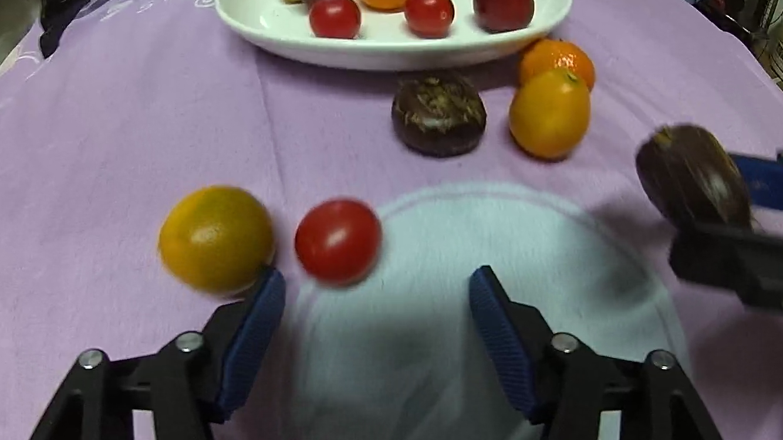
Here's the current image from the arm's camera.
Toward the yellow fruit at <217, 236>, how far does the red tomato at <338, 239> need to go in each camera direction: left/right, up/down, forward/back? (Unit: cm) left 3.7, up 0.1 and back 1.0
In terms of width, is the red tomato at <338, 239> larger than 7 centimeters? Write 1 for yes and 0 for no. 0
